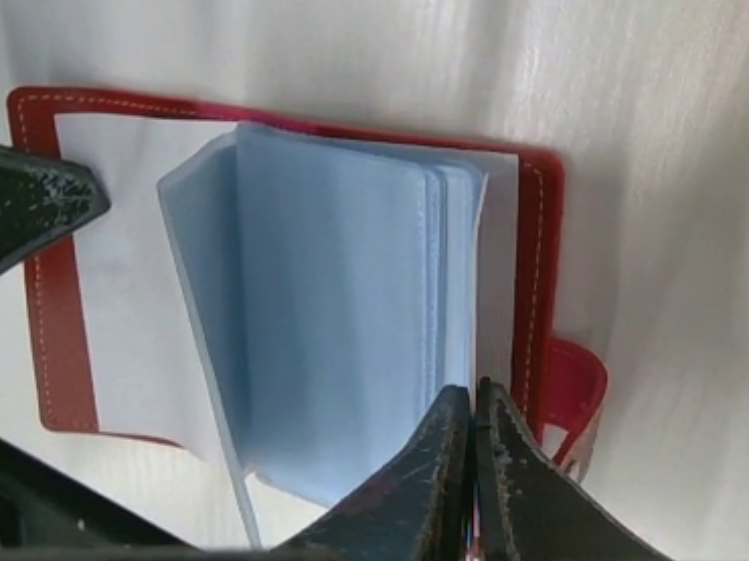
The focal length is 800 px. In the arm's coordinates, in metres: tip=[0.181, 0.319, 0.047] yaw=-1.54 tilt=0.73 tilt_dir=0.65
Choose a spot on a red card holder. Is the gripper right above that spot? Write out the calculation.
Red card holder: at (557, 375)
Where the gripper would land: (541, 347)
Offset right in the picture ~ 0.003 m
Offset up in the picture ~ -0.007 m
Picture right, in the arm's axes = (cos(yaw), sin(yaw)) = (cos(-1.54), sin(-1.54)) = (0.031, -1.000)
Picture up, in the arm's axes = (-sin(yaw), cos(yaw)) = (1.000, 0.031)
Move = offset right * picture right + offset up * picture up = 0.003 * (0.031, -1.000) + (-0.007) * (1.000, 0.031) = (-0.007, -0.003) m
Goal = tip + move = (0.181, 0.319) + (-0.007, -0.003) = (0.174, 0.316) m
Length of the move = sqrt((-0.007)**2 + (-0.003)**2) = 0.008 m
Lined up (within 0.02 m)? 0.008 < 0.02, so yes
